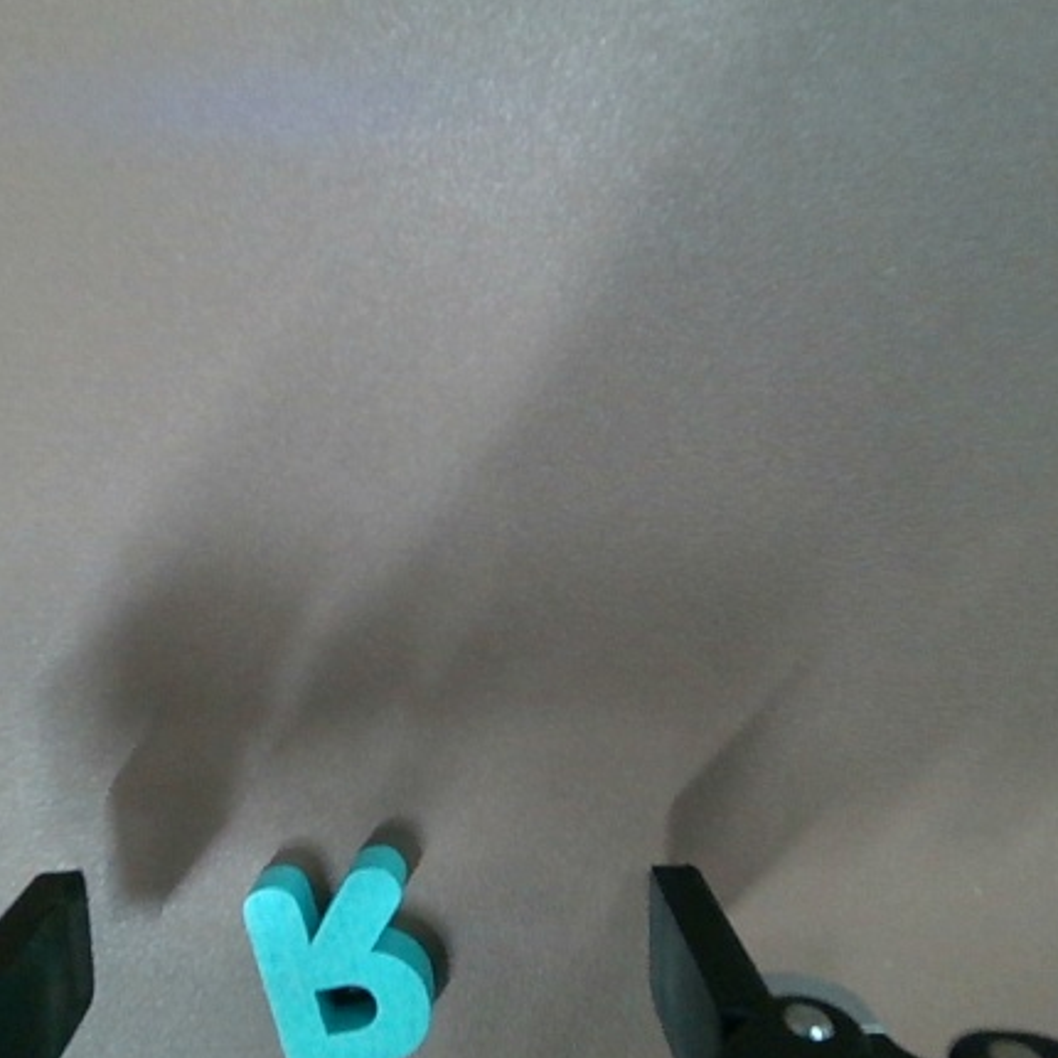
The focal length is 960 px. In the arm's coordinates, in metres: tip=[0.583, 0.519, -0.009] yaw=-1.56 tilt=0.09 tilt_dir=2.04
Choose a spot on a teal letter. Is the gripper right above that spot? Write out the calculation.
Teal letter: pixel (348, 985)
Going straight down, the gripper lands at: (370, 881)
Error right in the picture ~ -0.003 m
Error up in the picture ~ -0.014 m
Picture right, in the arm's axes = (cos(yaw), sin(yaw)) = (cos(-1.56), sin(-1.56)) = (0.011, -1.000)
Picture up, in the arm's axes = (-sin(yaw), cos(yaw)) = (1.000, 0.011)
Move = error right * picture right + error up * picture up = -0.003 * (0.011, -1.000) + (-0.014) * (1.000, 0.011) = (-0.014, 0.003) m
New position = tip + move = (0.583, 0.519) + (-0.014, 0.003) = (0.569, 0.522) m
Distance to move = sqrt((-0.014)**2 + 0.003**2) = 0.014 m
Lined up (within 0.02 m)? 0.014 < 0.02, so yes
